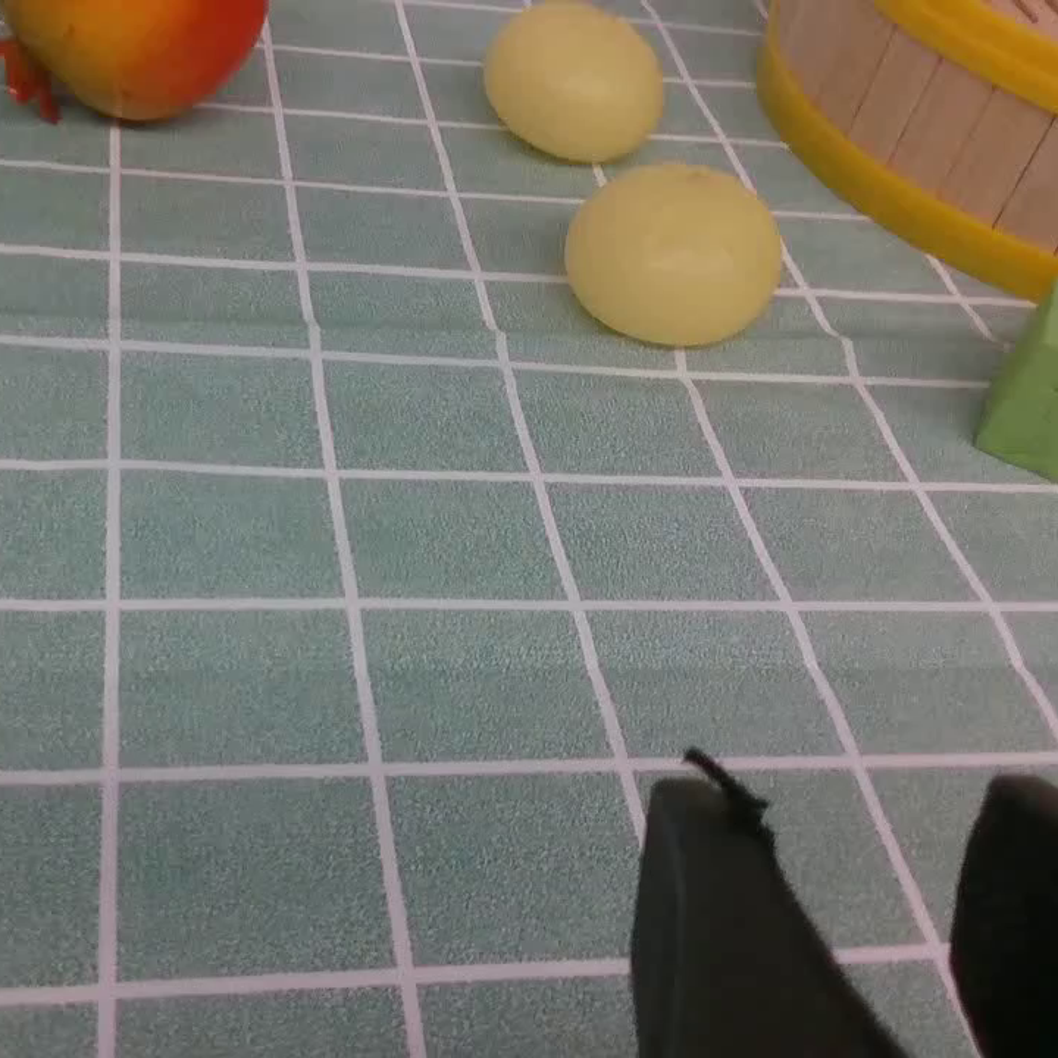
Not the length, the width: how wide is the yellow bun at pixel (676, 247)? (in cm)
5.4cm

